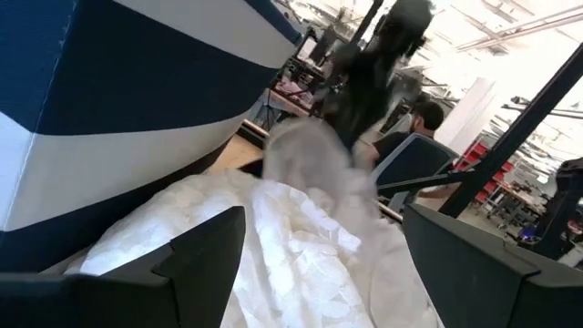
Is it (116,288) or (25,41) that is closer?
(116,288)

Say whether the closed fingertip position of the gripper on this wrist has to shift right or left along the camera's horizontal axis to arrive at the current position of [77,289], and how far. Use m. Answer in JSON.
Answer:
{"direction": "left", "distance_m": 0.039}

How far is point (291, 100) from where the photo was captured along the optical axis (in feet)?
6.706

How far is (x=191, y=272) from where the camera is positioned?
2.68 inches

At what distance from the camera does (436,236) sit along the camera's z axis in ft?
0.272

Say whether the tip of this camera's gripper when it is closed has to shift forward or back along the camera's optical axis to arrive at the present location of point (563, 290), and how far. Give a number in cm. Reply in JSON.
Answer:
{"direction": "back", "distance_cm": 6.2}

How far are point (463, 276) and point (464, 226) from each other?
0.015 meters

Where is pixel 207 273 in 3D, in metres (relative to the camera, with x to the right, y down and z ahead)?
(-0.022, 0.028, 0.076)

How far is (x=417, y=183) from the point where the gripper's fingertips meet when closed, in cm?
79.3

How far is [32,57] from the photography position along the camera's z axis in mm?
107

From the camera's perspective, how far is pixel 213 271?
7.9 cm

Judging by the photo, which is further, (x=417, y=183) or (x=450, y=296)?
(x=417, y=183)

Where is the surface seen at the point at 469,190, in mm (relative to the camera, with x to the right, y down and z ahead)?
(431, 60, 718)

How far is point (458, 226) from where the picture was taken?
3.21 inches

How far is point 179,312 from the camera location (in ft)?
0.208

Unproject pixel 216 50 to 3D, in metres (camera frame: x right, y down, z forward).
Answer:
(-0.047, -0.070, 0.179)

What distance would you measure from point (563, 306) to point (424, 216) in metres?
0.044

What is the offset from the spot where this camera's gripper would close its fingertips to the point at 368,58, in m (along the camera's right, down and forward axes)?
(0.093, -0.167, 0.295)

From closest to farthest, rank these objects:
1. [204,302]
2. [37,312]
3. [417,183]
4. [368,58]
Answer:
[37,312] < [204,302] < [368,58] < [417,183]

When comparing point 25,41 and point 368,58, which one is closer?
point 25,41

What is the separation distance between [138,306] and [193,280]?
0.062 ft

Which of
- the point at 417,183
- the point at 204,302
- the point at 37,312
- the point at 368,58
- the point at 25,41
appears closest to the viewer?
the point at 37,312

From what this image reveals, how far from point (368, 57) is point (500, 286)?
1.283 ft

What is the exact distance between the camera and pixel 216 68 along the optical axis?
193 mm

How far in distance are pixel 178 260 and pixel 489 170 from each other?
778mm

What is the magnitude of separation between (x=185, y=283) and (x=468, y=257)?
0.066 m

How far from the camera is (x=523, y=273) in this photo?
5.7 cm
